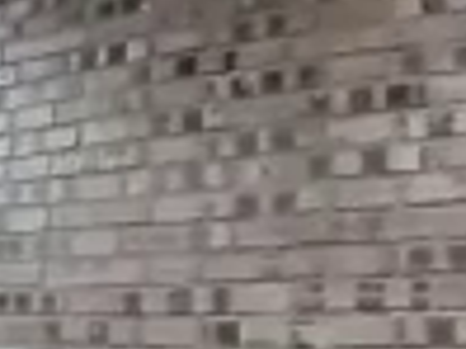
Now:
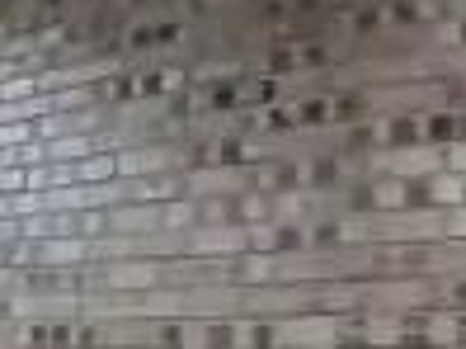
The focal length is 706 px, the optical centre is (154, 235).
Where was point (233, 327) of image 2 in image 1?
[191, 293]
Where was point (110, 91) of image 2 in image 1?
[75, 62]
